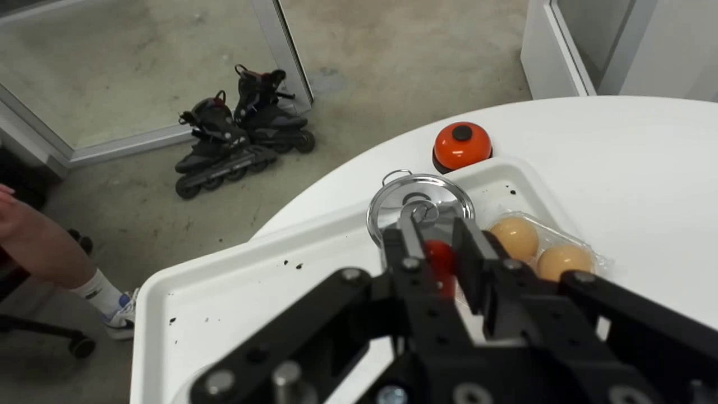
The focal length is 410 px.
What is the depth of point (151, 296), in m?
0.44
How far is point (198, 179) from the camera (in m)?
1.46
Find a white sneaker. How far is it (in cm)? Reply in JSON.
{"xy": [120, 324], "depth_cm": 128.5}
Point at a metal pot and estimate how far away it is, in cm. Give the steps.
Pixel: (424, 195)
Opposite edges: (368, 209), (472, 204)
Size in pixels = √((472 - 368)² + (209 - 204)²) = 104 px
Real size ≈ 9.6 cm
Distance from the camera = focal length · real size / size in pixels = 410 · 9.6 / 104 = 37.8 cm
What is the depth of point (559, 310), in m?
0.10
